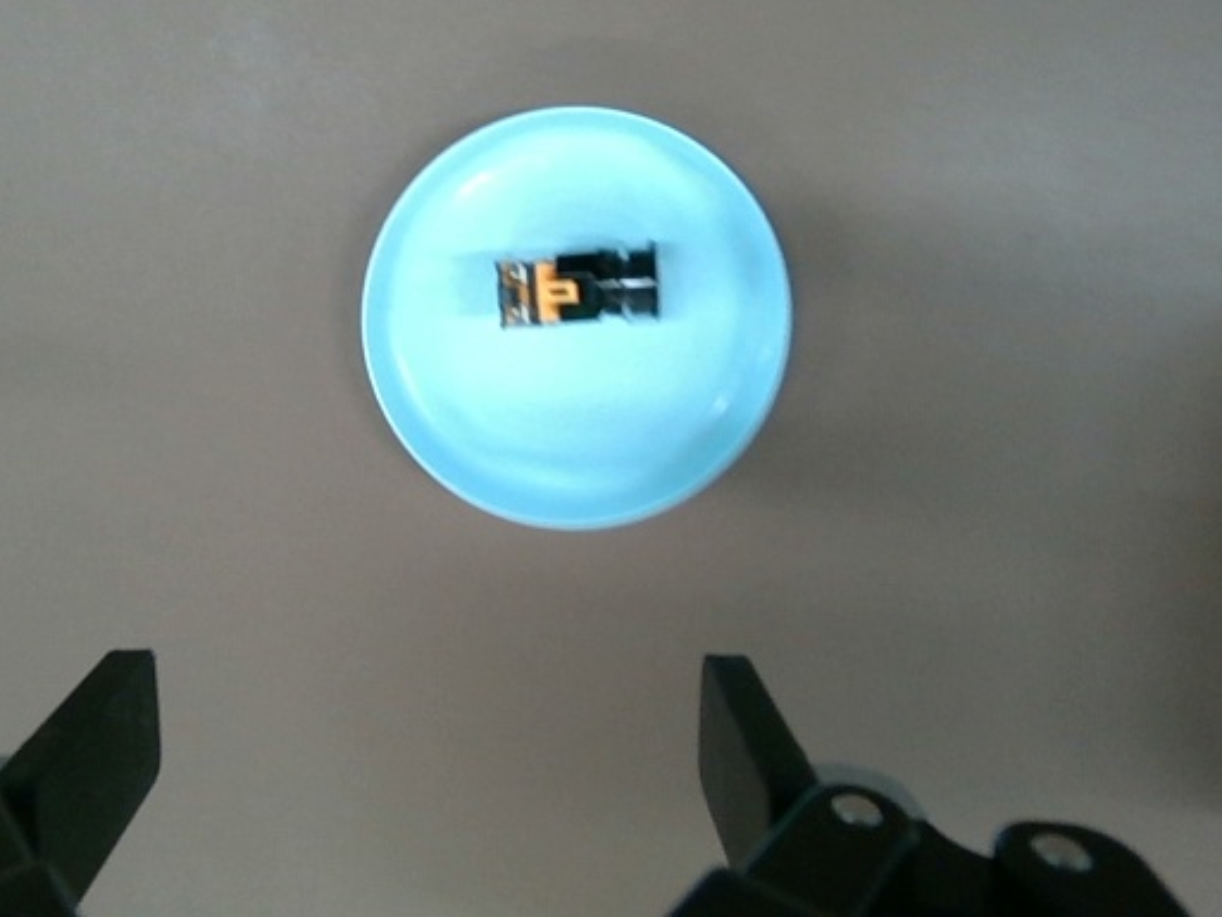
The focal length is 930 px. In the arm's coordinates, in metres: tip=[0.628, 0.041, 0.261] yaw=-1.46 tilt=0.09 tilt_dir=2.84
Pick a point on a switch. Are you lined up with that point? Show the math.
Switch: at (577, 287)
Going straight down, the gripper lands at: (484, 393)
Offset right in the image ≈ 0.041 m
Offset up in the image ≈ 0.053 m
Image right, in the arm's axes = (cos(yaw), sin(yaw)) = (cos(-1.46), sin(-1.46)) = (0.111, -0.994)
Image up, in the arm's axes = (-sin(yaw), cos(yaw)) = (0.994, 0.111)
Move = offset right × image right + offset up × image up = 0.041 × (0.111, -0.994) + 0.053 × (0.994, 0.111) = (0.057, -0.035) m
Target = tip + move = (0.628, 0.041) + (0.057, -0.035) = (0.685, 0.006) m
Length of the move = √(0.057² + (-0.035)²) = 0.067 m
Lined up (within 0.02 m)? 0.067 ≥ 0.02, so no
